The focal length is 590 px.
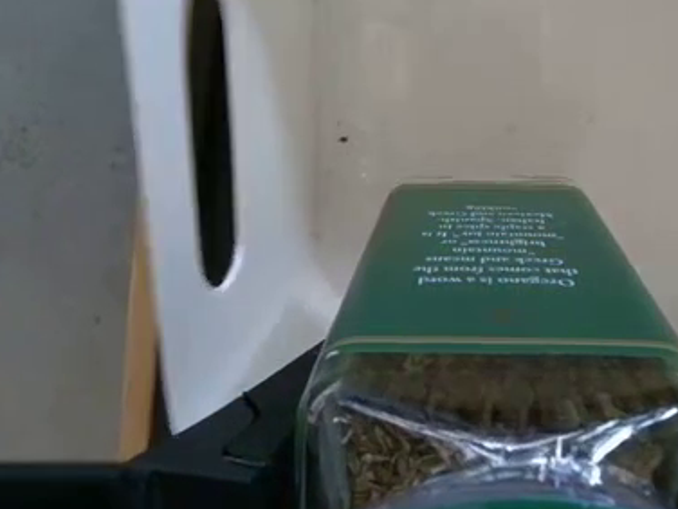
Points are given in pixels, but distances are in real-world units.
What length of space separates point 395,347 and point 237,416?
0.021 m

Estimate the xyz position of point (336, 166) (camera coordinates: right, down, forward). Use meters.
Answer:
(0.000, -0.025, 0.169)

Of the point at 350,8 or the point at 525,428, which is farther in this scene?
the point at 350,8

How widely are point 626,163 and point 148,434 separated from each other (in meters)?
0.173

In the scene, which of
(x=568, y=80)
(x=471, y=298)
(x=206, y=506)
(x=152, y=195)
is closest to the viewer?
(x=206, y=506)

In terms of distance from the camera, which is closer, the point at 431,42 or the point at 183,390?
the point at 183,390

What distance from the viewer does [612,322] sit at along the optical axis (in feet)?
0.230

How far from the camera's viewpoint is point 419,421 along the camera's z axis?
61 millimetres

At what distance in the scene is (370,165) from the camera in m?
0.167

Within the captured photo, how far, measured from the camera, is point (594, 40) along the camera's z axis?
0.476 ft

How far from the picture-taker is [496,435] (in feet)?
0.194

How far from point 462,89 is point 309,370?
0.101 m

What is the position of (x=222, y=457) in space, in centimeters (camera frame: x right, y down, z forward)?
(-1.2, 2.1, 6.3)

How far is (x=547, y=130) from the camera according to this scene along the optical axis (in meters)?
0.154

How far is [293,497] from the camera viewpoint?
0.067 m

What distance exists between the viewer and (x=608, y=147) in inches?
5.99

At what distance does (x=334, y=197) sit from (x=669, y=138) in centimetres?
9.6
